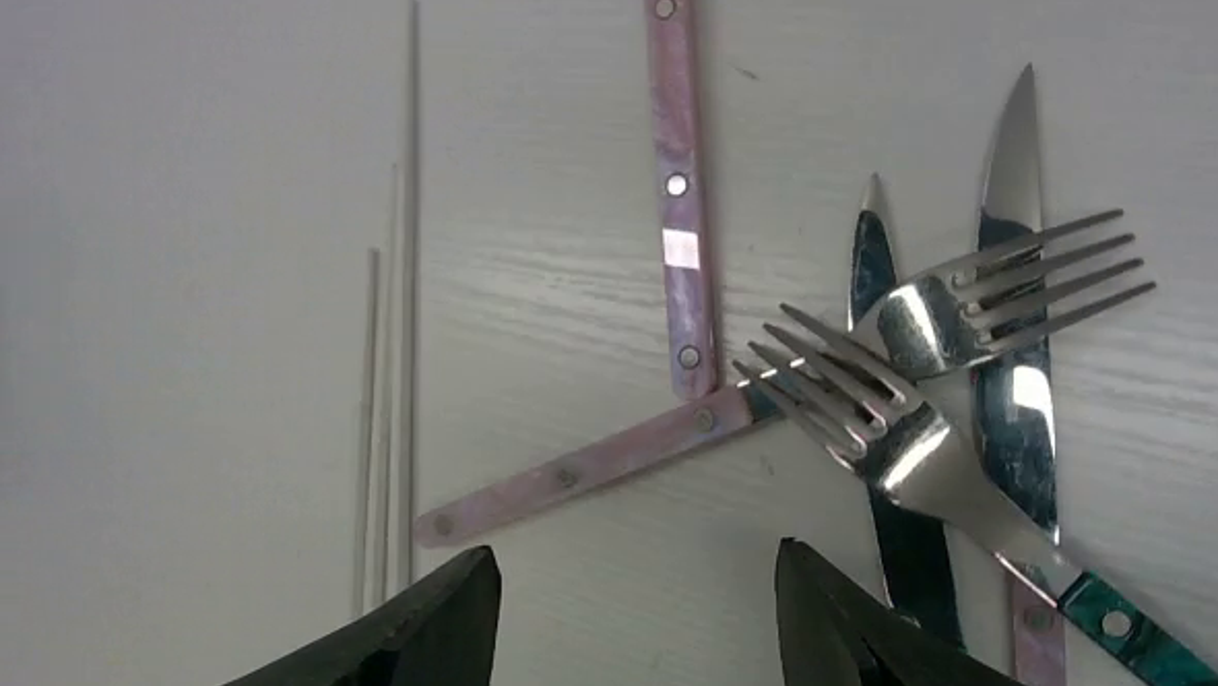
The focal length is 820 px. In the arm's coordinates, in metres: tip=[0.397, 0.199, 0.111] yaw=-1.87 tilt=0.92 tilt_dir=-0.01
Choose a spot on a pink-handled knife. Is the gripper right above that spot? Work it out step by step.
Pink-handled knife: pixel (671, 46)
Spot straight below the gripper: (752, 522)
Error right in the image: about -0.017 m
Error up in the image: about 0.129 m
Image right, in the arm's axes = (cos(yaw), sin(yaw)) = (cos(-1.87), sin(-1.87)) = (-0.295, -0.956)
Image up, in the arm's axes = (-sin(yaw), cos(yaw)) = (0.956, -0.295)
Move = error right * image right + error up * image up = -0.017 * (-0.295, -0.956) + 0.129 * (0.956, -0.295) = (0.128, -0.022) m
Target = tip + move = (0.397, 0.199) + (0.128, -0.022) = (0.525, 0.177) m
Length of the move = sqrt(0.128^2 + (-0.022)^2) = 0.130 m
Lined up (within 0.02 m)? 0.130 >= 0.02, so no
